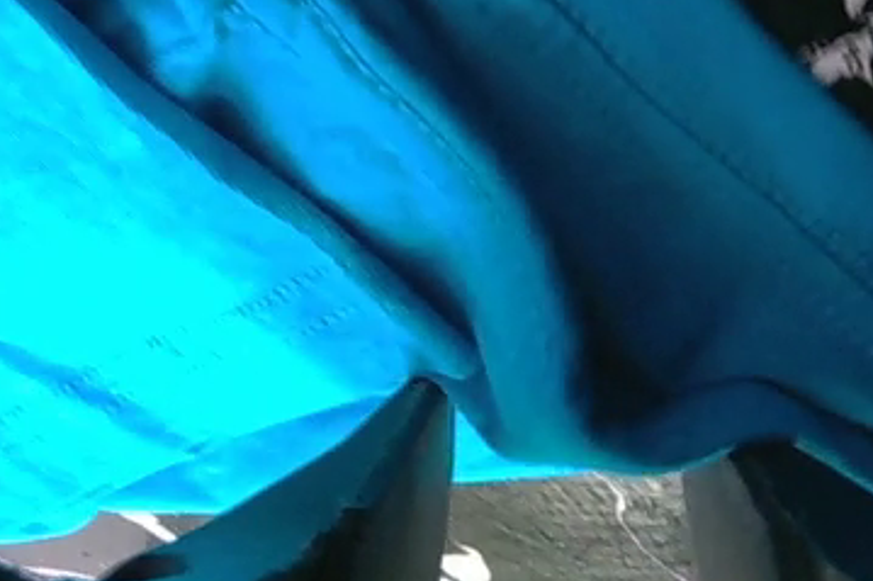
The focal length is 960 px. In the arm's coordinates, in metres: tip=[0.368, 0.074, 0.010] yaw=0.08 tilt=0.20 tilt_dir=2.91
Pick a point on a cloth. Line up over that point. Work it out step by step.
Cloth: pixel (237, 88)
Going straight down, the gripper lands at: (562, 392)
Gap right in the image ≈ -0.038 m
Gap up in the image ≈ 0.055 m
Image right, in the arm's axes = (cos(yaw), sin(yaw)) = (cos(0.08), sin(0.08)) = (0.997, 0.080)
Image up, in the arm's axes = (-sin(yaw), cos(yaw)) = (-0.080, 0.997)
Move = gap right × image right + gap up × image up = -0.038 × (0.997, 0.080) + 0.055 × (-0.080, 0.997) = (-0.042, 0.052) m
Target = tip + move = (0.368, 0.074) + (-0.042, 0.052) = (0.326, 0.126) m
Length of the move = √((-0.042)² + 0.052²) = 0.067 m
Lined up before moving (within 0.02 m)? 0.067 ≥ 0.02, so no
